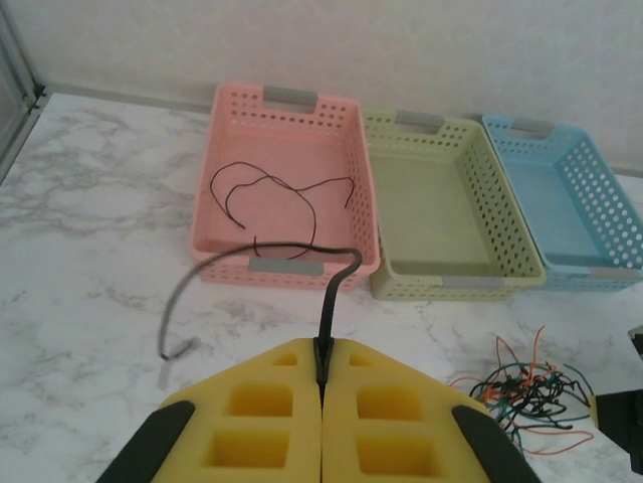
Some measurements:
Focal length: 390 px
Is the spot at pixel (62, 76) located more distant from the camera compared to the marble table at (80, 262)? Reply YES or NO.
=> YES
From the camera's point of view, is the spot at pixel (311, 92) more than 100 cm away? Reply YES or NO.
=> NO
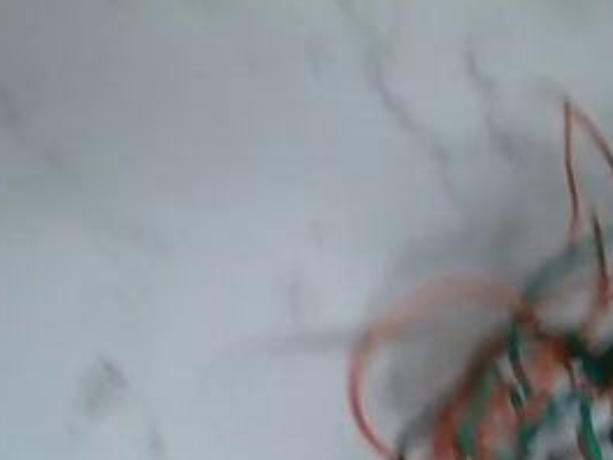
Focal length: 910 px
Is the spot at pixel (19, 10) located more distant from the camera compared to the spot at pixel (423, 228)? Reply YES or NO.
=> NO
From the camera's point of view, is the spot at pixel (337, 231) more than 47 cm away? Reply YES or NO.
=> NO
